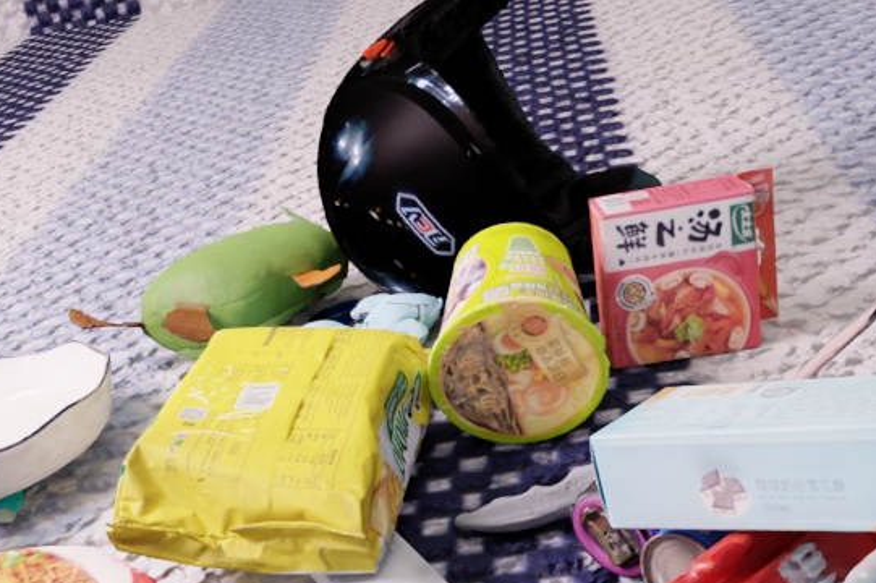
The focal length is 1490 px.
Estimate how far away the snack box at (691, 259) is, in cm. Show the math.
Endpoints: (680, 182), (680, 359)
True span: about 12.1 cm
Apparent span = 359 - 182 = 177 px
Distance = focal length * true span / apparent span = 1490 * 12.1 / 177 = 101.9 cm
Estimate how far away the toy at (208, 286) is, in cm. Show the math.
Endpoints: (83, 329), (335, 239)
True span: about 21.4 cm
Apparent span = sqrt((335 - 83)^2 + (329 - 239)^2) = 268 px
Distance = focal length * true span / apparent span = 1490 * 21.4 / 268 = 119.0 cm
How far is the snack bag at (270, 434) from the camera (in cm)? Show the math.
Endpoints: (129, 451), (419, 449)
True span: about 17.4 cm
Apparent span = sqrt((419 - 129)^2 + (451 - 449)^2) = 290 px
Distance = focal length * true span / apparent span = 1490 * 17.4 / 290 = 89.4 cm
